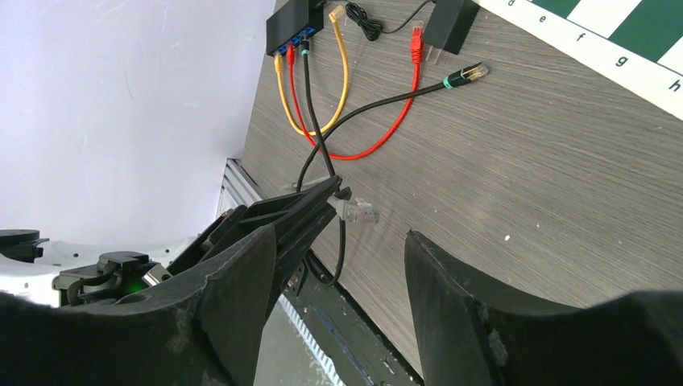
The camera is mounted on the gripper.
[INFO] range to the spot at pixel [338, 270]: 478 millimeters.
[INFO] the spot at pixel [462, 285] z-depth: 82 millimeters.
[INFO] less depth (the spot at pixel [225, 53] vs the spot at pixel [262, 262]): The spot at pixel [262, 262].
[INFO] sensor-to-spot at pixel [559, 208] distance: 279 millimeters.
